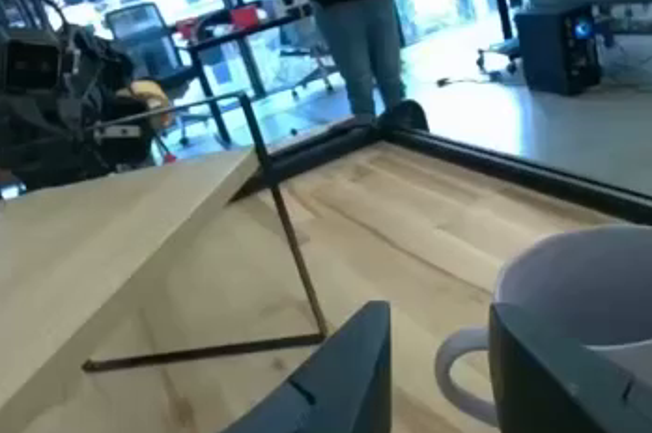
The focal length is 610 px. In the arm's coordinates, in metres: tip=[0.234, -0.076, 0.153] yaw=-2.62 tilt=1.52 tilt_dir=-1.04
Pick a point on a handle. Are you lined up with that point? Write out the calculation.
Handle: at (467, 340)
Going straight down, the gripper lands: below the image
Gap right in the image ≈ -0.003 m
Gap up in the image ≈ 0.115 m
Image right, in the arm's axes = (cos(yaw), sin(yaw)) = (cos(-2.62), sin(-2.62)) = (-0.867, -0.498)
Image up, in the arm's axes = (-sin(yaw), cos(yaw)) = (0.498, -0.867)
Move = gap right × image right + gap up × image up = -0.003 × (-0.867, -0.498) + 0.115 × (0.498, -0.867) = (0.060, -0.098) m
Target = tip + move = (0.234, -0.076) + (0.060, -0.098) = (0.294, -0.174) m
Length of the move = √(0.060² + (-0.098)²) = 0.115 m
Lined up (within 0.02 m)? 0.115 ≥ 0.02, so no
